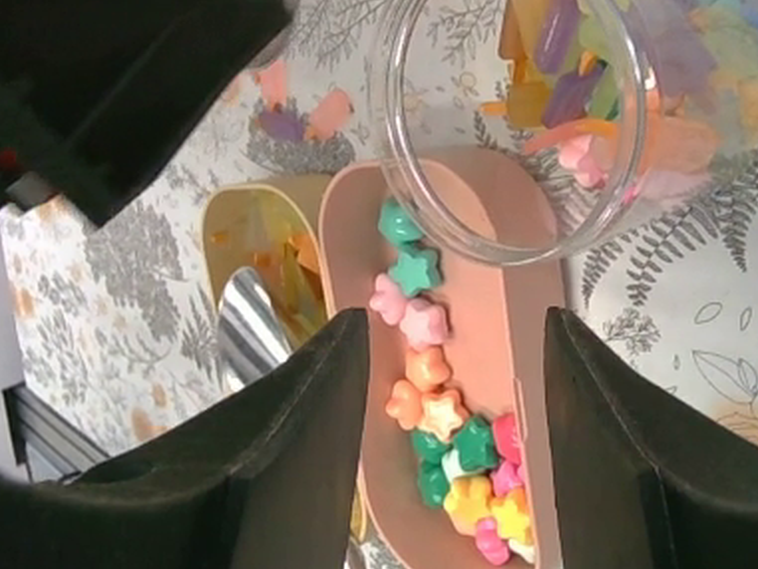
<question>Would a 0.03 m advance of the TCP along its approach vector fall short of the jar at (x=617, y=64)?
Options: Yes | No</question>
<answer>Yes</answer>
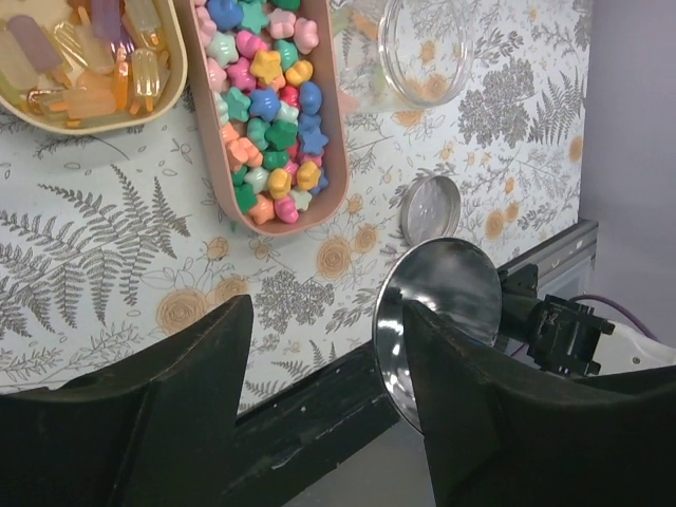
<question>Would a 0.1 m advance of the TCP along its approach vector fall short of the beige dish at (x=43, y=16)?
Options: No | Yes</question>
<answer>Yes</answer>
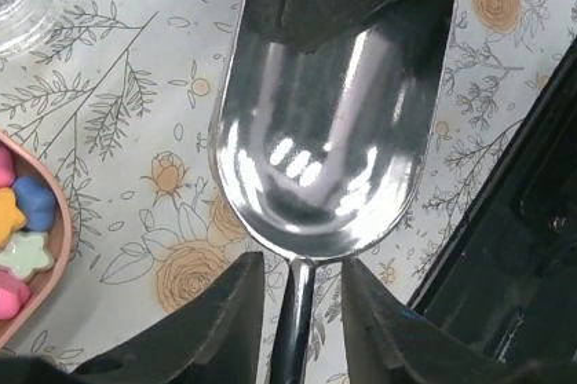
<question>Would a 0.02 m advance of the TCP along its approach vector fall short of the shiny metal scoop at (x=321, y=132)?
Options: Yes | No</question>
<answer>Yes</answer>
